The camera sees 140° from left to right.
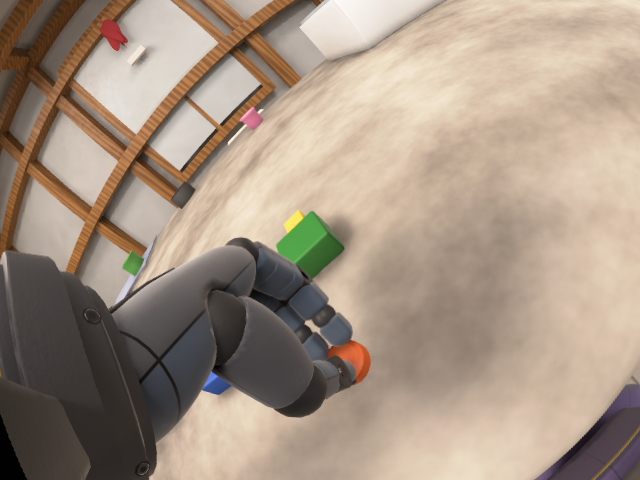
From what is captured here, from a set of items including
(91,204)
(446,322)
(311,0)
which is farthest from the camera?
(91,204)

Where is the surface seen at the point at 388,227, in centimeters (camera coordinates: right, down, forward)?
(6.1, -1.1, 22.7)

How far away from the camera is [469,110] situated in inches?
9.39

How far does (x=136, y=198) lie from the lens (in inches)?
70.73

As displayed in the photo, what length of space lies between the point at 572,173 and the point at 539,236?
65 millimetres

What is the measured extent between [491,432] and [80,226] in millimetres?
2772

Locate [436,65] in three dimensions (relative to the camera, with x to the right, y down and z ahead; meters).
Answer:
(0.201, -0.302, 0.351)

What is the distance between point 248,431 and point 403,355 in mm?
158

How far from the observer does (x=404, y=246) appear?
20.3 centimetres

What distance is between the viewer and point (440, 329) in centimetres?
14.6

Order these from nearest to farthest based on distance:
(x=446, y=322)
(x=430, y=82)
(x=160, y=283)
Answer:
(x=160, y=283) → (x=446, y=322) → (x=430, y=82)

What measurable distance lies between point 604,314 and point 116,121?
2311 millimetres

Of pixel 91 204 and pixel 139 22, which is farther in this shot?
pixel 91 204

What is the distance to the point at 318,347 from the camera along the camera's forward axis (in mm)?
141

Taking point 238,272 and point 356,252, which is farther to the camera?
point 356,252

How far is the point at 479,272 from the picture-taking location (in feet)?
0.488

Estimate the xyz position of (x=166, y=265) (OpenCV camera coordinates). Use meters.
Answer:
(-0.485, 0.080, 0.727)

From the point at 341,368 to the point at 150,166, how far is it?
220.4cm

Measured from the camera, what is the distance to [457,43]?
1.170 feet

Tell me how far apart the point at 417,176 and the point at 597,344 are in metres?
0.208

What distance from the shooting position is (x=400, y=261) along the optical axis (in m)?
0.198

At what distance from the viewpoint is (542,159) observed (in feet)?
0.493
